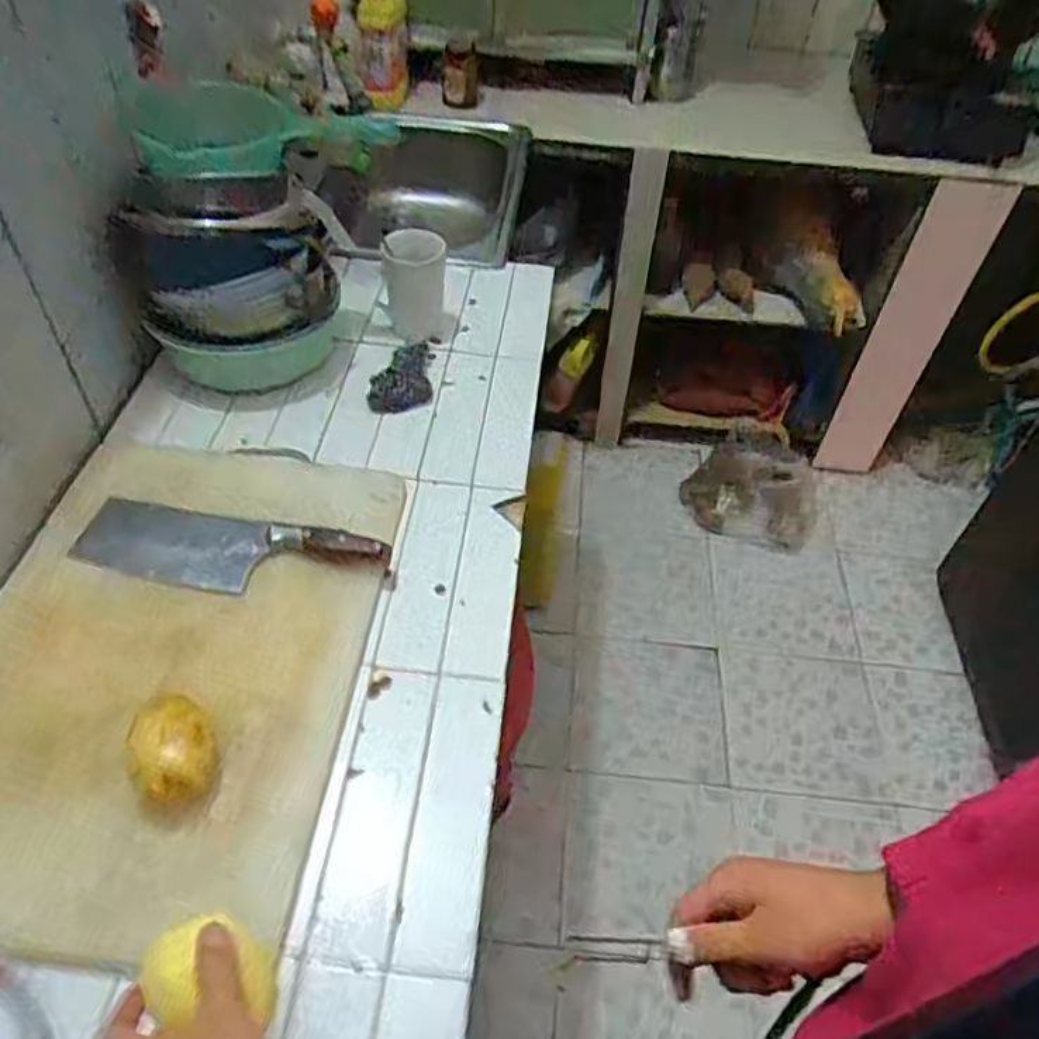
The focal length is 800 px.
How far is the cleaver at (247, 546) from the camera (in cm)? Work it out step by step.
Edges: (88, 522), (386, 566)
Physical span ≈ 28.9 cm
Apparent span = √((386 − 88)² + (566 − 522)²) = 301 px
Distance = focal length × physical span / apparent span = 800 × 28.9 / 301 = 76.8 cm
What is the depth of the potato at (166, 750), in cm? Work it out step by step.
Edges: (172, 693), (172, 807)
Physical span ≈ 8.8 cm
Apparent span = 807 − 693 = 114 px
Distance = focal length × physical span / apparent span = 800 × 8.8 / 114 = 61.8 cm
